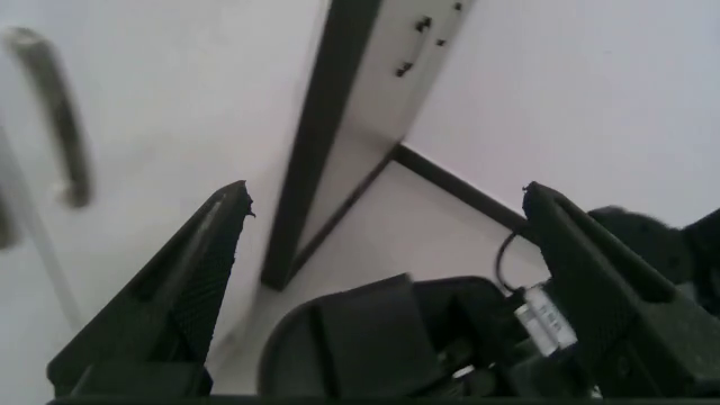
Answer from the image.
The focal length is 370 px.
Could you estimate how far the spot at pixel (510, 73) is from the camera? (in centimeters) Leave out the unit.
102.0
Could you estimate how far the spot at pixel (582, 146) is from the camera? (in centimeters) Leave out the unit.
105.1
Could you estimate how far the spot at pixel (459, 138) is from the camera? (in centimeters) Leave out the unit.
117.6
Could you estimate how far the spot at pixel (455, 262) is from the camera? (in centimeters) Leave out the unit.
109.7
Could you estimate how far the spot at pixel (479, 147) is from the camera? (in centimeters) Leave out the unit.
116.5
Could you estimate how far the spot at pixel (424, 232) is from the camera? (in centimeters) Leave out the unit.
112.0
